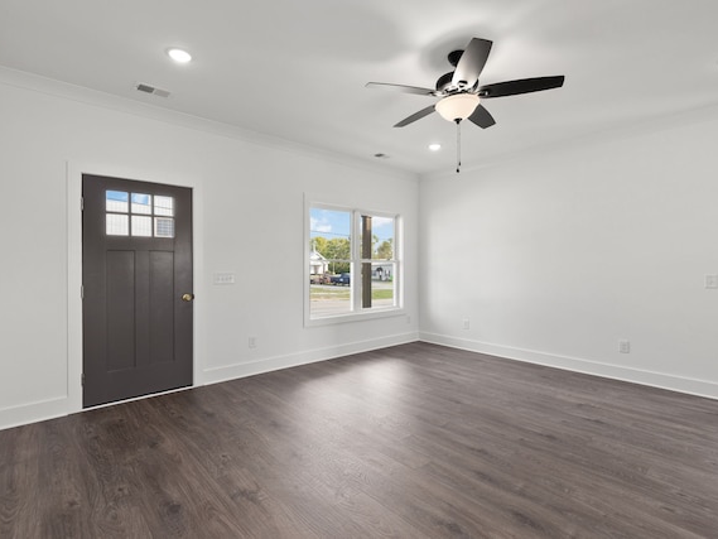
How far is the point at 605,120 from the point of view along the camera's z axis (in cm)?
398

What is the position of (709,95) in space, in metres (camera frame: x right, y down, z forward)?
(3.11, -1.55, 3.42)

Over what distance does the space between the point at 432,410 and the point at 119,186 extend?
136 inches

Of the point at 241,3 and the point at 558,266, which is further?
the point at 558,266

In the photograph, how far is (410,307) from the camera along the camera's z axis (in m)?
6.23

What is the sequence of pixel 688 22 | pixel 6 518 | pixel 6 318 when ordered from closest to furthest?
pixel 6 518
pixel 688 22
pixel 6 318

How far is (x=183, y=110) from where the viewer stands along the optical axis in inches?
142

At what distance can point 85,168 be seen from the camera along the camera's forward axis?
125 inches

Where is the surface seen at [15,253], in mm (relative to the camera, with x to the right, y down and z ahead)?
(-2688, -128, 2863)

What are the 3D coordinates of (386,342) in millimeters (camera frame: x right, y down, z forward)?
(423, 1133, 5818)

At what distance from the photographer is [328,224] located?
17.1 feet

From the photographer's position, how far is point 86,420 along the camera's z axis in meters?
2.96

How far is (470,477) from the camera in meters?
2.25

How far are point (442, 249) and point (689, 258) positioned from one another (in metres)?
2.95

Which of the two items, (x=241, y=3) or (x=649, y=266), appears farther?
(x=649, y=266)

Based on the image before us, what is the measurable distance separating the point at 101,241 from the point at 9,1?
5.76 ft

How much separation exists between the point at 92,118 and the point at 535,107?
13.2ft

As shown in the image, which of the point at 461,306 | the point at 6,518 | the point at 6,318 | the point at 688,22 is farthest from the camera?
the point at 461,306

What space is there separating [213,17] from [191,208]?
1.97m

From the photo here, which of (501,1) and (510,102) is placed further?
(510,102)

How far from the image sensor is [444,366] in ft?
15.5

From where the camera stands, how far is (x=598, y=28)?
2.40 m

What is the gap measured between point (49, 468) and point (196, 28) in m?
2.91
